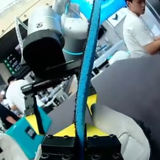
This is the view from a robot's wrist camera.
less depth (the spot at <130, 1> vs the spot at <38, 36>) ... the spot at <38, 36>
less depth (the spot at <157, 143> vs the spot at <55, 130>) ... the spot at <157, 143>
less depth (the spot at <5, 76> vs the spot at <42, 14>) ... the spot at <42, 14>
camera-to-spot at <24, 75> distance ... 5.955 m
